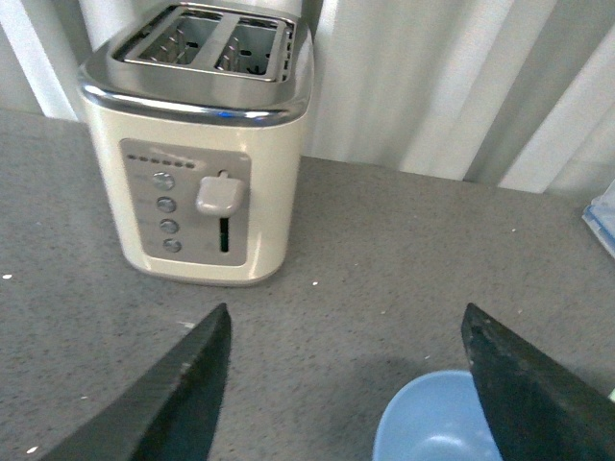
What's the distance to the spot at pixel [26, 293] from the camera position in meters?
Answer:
0.348 m
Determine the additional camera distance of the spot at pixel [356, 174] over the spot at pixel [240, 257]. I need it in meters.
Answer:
0.257 m
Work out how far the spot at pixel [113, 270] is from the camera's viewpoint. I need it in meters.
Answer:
0.383 m
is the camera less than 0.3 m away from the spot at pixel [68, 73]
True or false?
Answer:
false
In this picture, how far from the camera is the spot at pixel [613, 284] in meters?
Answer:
0.501 m
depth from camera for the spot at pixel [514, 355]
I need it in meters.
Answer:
0.078 m
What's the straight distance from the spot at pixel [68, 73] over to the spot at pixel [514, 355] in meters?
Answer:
0.591 m
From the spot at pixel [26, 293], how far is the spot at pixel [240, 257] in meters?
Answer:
0.201 m
